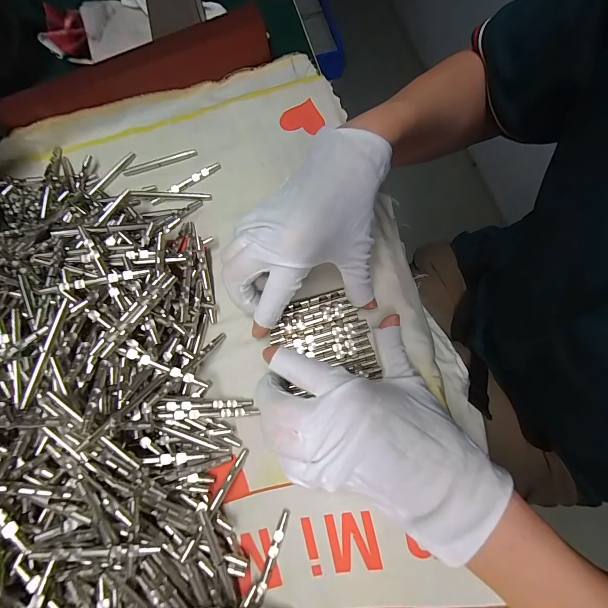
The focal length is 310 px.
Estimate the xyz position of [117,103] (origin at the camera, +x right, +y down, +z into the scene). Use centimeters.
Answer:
(-16.9, -18.2, 29.3)

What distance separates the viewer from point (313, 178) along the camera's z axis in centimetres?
19.6

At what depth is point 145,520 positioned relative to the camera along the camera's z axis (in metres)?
0.20

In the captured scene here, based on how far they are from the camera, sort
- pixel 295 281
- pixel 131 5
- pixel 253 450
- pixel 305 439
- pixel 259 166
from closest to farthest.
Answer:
pixel 305 439 < pixel 295 281 < pixel 253 450 < pixel 259 166 < pixel 131 5

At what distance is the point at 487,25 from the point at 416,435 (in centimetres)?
30.9

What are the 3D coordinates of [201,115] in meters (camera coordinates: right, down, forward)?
(-0.095, -0.176, 0.300)

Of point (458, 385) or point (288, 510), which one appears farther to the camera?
point (458, 385)

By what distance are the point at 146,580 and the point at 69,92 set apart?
379mm

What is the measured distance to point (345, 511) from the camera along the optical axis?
0.675 feet

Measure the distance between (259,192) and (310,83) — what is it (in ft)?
0.40

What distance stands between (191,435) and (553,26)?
1.131 ft

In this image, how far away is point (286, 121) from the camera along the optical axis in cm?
29.3

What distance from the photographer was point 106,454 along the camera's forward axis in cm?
18.7

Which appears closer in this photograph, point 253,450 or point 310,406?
point 310,406

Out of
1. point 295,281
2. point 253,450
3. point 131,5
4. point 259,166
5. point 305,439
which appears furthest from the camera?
point 131,5

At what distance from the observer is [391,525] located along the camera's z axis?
0.20 metres

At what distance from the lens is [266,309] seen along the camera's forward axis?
0.21 meters

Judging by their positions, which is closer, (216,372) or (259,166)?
(216,372)

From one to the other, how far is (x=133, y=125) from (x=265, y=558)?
378mm

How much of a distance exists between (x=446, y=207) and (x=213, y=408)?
442 mm

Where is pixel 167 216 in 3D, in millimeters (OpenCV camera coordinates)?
(-115, -73, 269)

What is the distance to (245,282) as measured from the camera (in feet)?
0.69

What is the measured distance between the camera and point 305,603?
19.5cm
